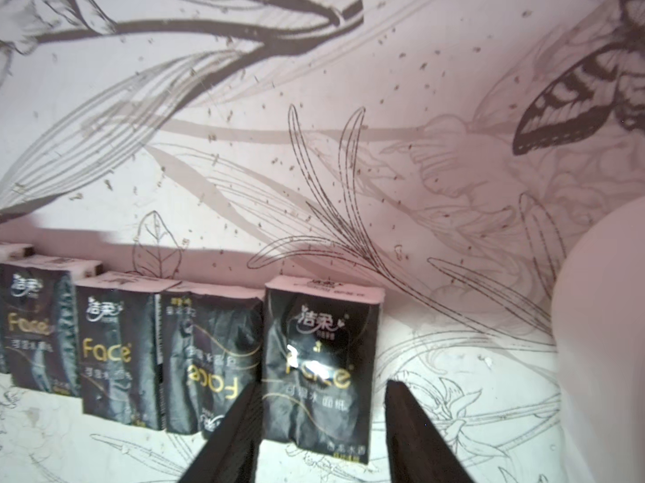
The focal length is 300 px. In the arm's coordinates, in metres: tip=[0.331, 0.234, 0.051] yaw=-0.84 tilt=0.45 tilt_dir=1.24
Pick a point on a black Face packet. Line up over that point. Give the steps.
Black Face packet: at (116, 297)
Going straight down, the gripper lands at: (337, 368)
Error right in the picture ≈ -0.102 m
Error up in the picture ≈ 0.018 m
Picture right, in the arm's axes = (cos(yaw), sin(yaw)) = (cos(-0.84), sin(-0.84)) = (0.667, -0.745)
Picture up, in the arm's axes = (-sin(yaw), cos(yaw)) = (0.745, 0.667)
Move = error right × picture right + error up × picture up = -0.102 × (0.667, -0.745) + 0.018 × (0.745, 0.667) = (-0.055, 0.088) m
Goal = tip + move = (0.331, 0.234) + (-0.055, 0.088) = (0.276, 0.322) m
Length of the move = √((-0.055)² + 0.088²) = 0.104 m
Lined up to begin with (within 0.02 m)? 0.104 ≥ 0.02, so no
